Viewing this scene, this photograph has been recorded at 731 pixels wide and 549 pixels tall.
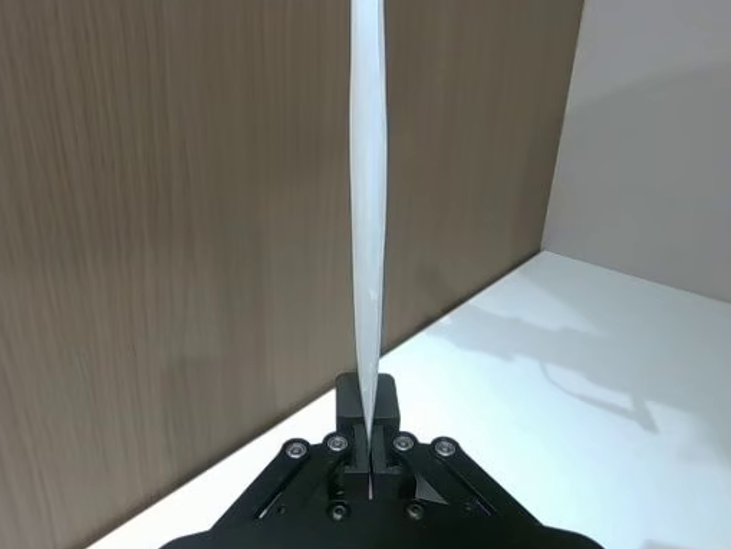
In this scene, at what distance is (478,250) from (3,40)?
50.3 cm

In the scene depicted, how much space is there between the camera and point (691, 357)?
21.95 inches

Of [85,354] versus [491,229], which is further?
[491,229]

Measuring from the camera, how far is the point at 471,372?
505 millimetres

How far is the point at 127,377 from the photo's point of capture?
0.308 m

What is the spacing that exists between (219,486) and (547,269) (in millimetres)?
511

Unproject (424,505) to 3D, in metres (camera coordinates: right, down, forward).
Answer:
(0.013, 0.052, 0.127)

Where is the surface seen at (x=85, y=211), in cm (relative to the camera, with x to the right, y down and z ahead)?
(-13.1, -2.9, 25.7)

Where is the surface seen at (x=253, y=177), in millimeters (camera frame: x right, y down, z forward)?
(-67, -57, 333)

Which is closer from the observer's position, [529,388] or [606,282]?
[529,388]

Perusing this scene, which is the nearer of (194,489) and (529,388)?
(194,489)

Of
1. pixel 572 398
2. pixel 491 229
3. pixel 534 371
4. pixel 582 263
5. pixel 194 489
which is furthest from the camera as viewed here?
pixel 582 263

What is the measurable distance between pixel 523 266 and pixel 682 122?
0.787 feet

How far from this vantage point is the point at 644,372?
528 millimetres

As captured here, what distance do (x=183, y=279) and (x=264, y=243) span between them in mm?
62

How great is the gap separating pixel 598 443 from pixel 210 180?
0.338 meters

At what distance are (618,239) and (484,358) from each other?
0.307m

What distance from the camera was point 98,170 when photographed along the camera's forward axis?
255 millimetres

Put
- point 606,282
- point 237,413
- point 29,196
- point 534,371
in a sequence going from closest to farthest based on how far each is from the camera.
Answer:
point 29,196
point 237,413
point 534,371
point 606,282

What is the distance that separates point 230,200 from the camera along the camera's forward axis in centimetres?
32.5

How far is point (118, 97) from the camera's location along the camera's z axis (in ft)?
0.823

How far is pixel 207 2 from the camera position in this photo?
0.271 m

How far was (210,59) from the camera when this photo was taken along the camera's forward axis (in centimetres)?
28.3
